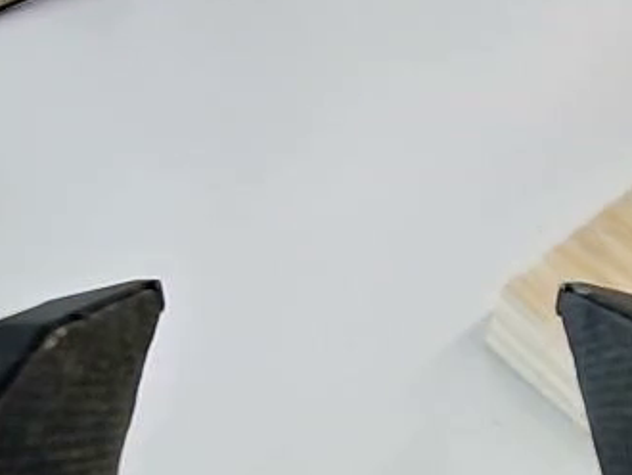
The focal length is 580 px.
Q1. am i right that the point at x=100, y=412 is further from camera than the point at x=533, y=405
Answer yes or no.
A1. No.

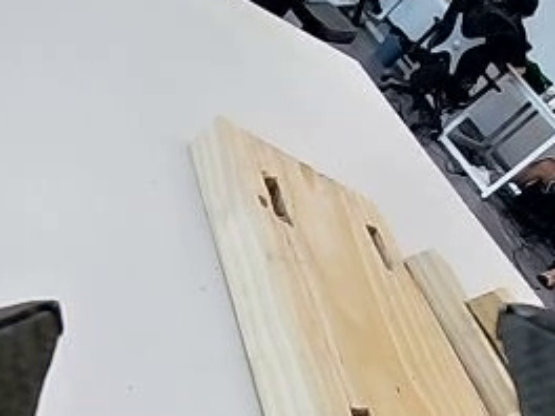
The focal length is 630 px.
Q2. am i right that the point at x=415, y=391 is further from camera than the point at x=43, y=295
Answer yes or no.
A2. Yes.

